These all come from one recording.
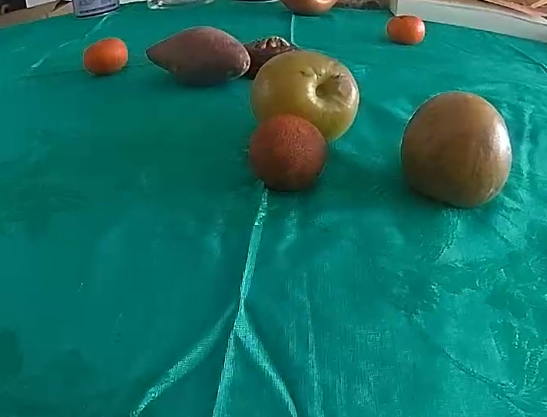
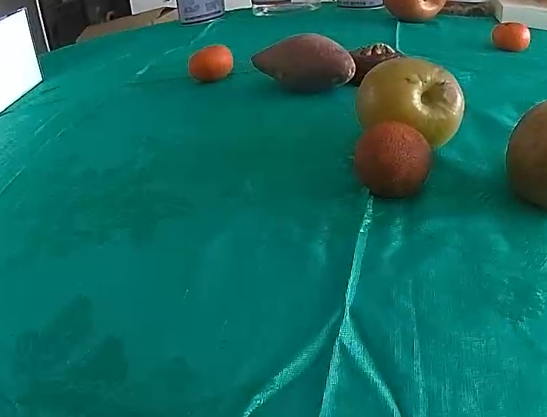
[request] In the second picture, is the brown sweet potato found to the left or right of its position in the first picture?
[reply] right
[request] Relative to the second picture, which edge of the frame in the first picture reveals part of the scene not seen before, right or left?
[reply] right
